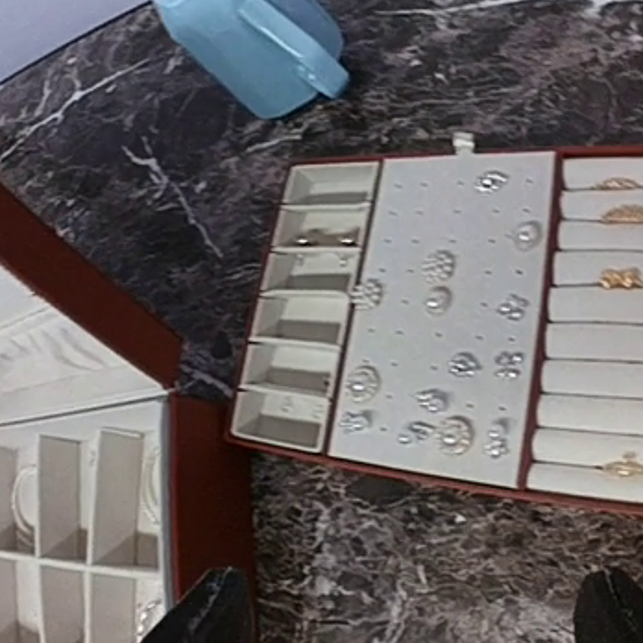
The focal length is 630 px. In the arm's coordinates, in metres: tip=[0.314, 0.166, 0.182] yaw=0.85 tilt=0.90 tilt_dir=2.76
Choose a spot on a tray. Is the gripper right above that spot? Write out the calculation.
Tray: pixel (614, 342)
Going straight down, the gripper lands at: (575, 549)
Gap right in the picture ≈ 0.024 m
Gap up in the picture ≈ 0.081 m
Picture right, in the arm's axes = (cos(yaw), sin(yaw)) = (cos(0.85), sin(0.85)) = (0.660, 0.751)
Picture up, in the arm's axes = (-sin(yaw), cos(yaw)) = (-0.751, 0.660)
Move = gap right × picture right + gap up × picture up = 0.024 × (0.660, 0.751) + 0.081 × (-0.751, 0.660) = (-0.045, 0.071) m
New position = tip + move = (0.314, 0.166) + (-0.045, 0.071) = (0.269, 0.237) m
Distance to move = √((-0.045)² + 0.071²) = 0.084 m
Lined up (within 0.02 m)? 0.084 ≥ 0.02, so no
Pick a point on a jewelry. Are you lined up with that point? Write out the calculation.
Jewelry: pixel (464, 364)
Going straight down, the gripper lands at: (575, 549)
Gap right in the picture ≈ -0.039 m
Gap up in the picture ≈ 0.079 m
Picture right, in the arm's axes = (cos(yaw), sin(yaw)) = (cos(0.85), sin(0.85)) = (0.660, 0.751)
Picture up, in the arm's axes = (-sin(yaw), cos(yaw)) = (-0.751, 0.660)
Move = gap right × picture right + gap up × picture up = -0.039 × (0.660, 0.751) + 0.079 × (-0.751, 0.660) = (-0.085, 0.023) m
New position = tip + move = (0.314, 0.166) + (-0.085, 0.023) = (0.229, 0.189) m
Distance to move = √((-0.085)² + 0.023²) = 0.088 m
Lined up (within 0.02 m)? 0.088 ≥ 0.02, so no
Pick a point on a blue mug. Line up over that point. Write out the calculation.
Blue mug: pixel (248, 21)
Going straight down, the gripper lands at: (575, 549)
Gap right in the picture ≈ -0.134 m
Gap up in the picture ≈ 0.263 m
Picture right, in the arm's axes = (cos(yaw), sin(yaw)) = (cos(0.85), sin(0.85)) = (0.660, 0.751)
Picture up, in the arm's axes = (-sin(yaw), cos(yaw)) = (-0.751, 0.660)
Move = gap right × picture right + gap up × picture up = -0.134 × (0.660, 0.751) + 0.263 × (-0.751, 0.660) = (-0.286, 0.073) m
New position = tip + move = (0.314, 0.166) + (-0.286, 0.073) = (0.028, 0.239) m
Distance to move = √((-0.286)² + 0.073²) = 0.295 m
Lined up already (within 0.02 m)? 0.295 ≥ 0.02, so no
